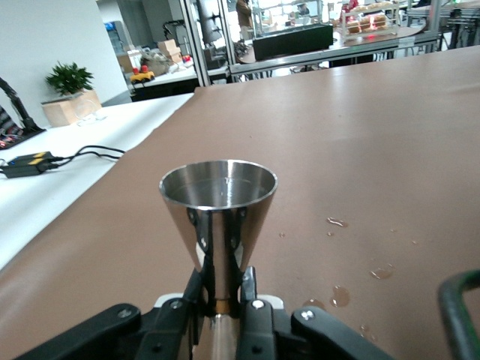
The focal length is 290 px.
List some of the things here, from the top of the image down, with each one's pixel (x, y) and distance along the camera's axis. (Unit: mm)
black rectangular box: [316, 37], 1768 mm
wooden planter box: [62, 112], 1200 mm
black power adapter: [31, 164], 745 mm
dark green curved handle: [463, 338], 217 mm

